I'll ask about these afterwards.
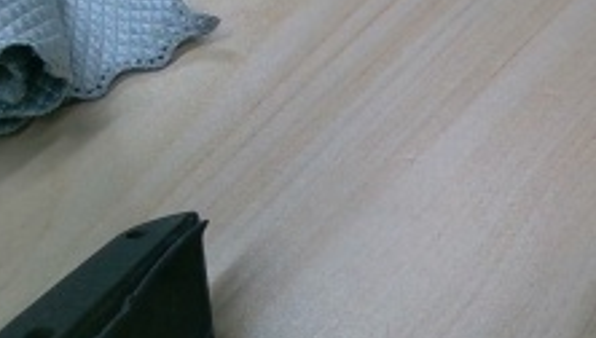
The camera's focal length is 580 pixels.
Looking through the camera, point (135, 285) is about 74 millimetres away.
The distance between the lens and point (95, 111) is 132 millimetres.
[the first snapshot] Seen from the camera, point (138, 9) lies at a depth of 141 millimetres.
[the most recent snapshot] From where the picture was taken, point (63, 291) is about 70 millimetres away.
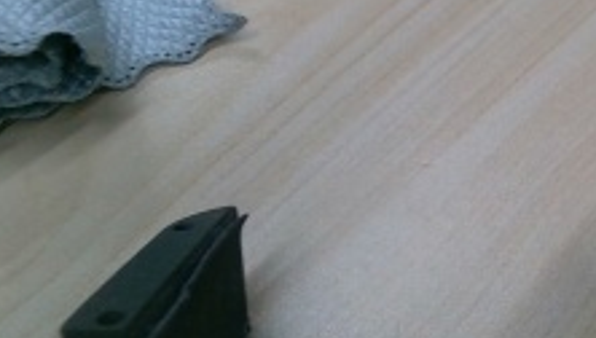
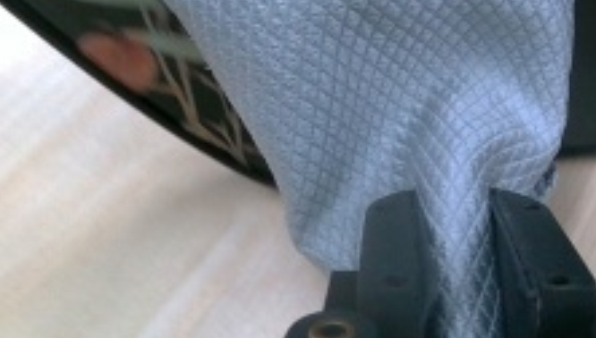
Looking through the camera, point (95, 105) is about 180 millimetres away.
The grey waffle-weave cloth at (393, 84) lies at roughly 92 millimetres from the camera.
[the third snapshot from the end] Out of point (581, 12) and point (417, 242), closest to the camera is point (417, 242).
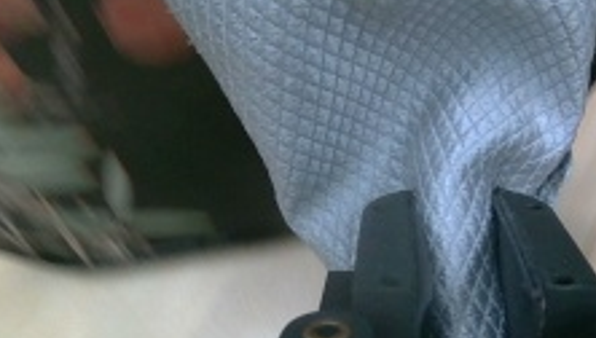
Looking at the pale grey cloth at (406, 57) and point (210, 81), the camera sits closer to the pale grey cloth at (406, 57).
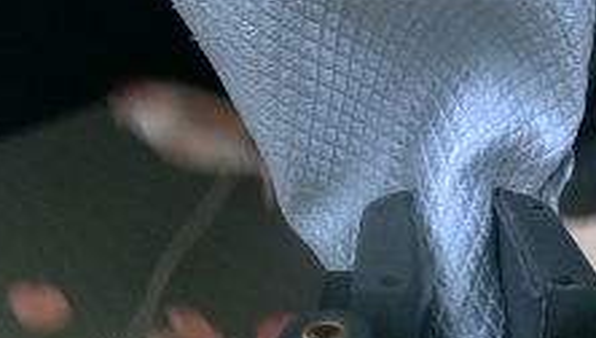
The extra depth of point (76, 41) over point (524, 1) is 43 millimetres.
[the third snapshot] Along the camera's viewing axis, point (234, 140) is 143 millimetres out.
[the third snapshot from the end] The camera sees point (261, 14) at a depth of 90 millimetres.
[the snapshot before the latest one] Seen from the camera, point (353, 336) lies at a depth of 66 millimetres.
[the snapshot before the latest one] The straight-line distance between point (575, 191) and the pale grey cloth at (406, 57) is 99 millimetres.
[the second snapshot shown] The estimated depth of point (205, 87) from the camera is 136 millimetres.
